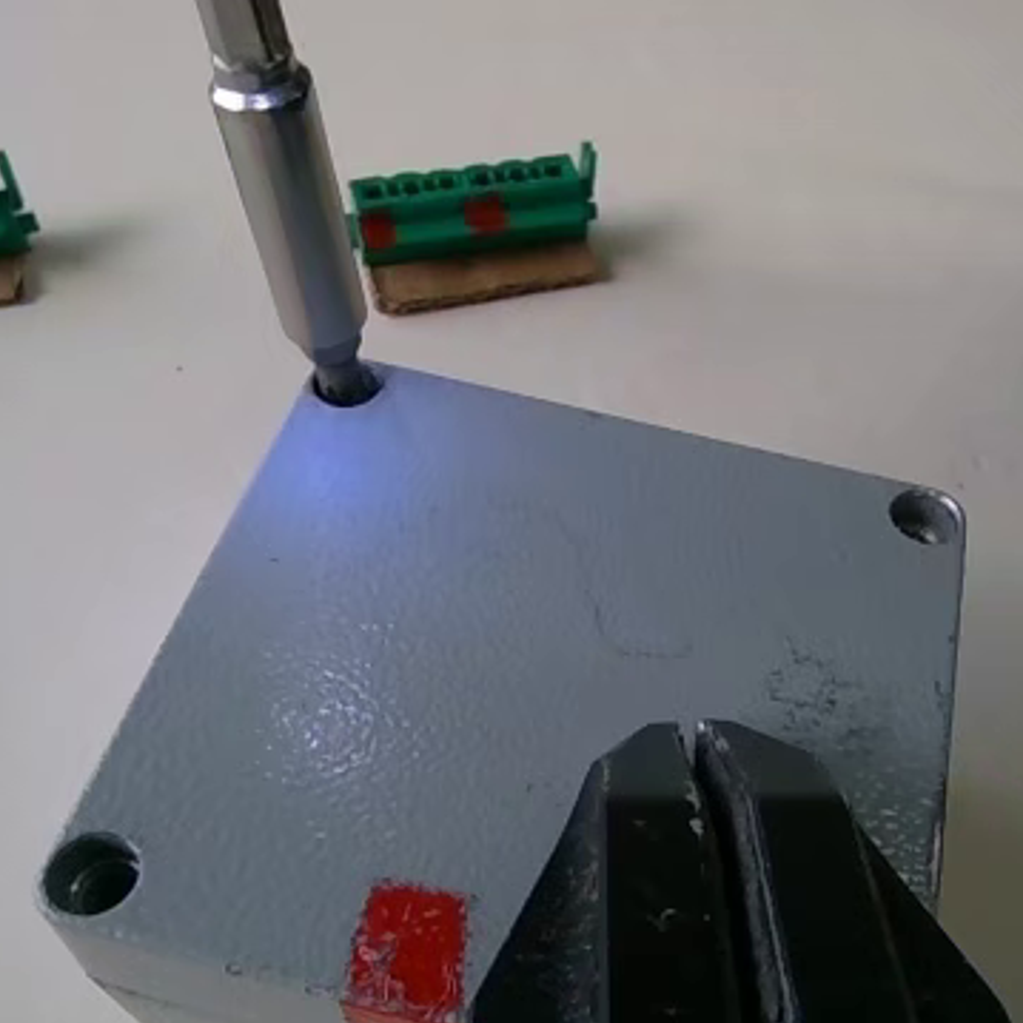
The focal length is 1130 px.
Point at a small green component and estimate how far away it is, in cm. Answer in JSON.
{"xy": [511, 203], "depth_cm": 21.5}
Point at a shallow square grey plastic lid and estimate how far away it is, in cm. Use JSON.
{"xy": [468, 582], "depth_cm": 11.8}
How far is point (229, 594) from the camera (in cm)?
11.5
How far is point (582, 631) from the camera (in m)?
0.12
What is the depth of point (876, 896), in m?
0.07
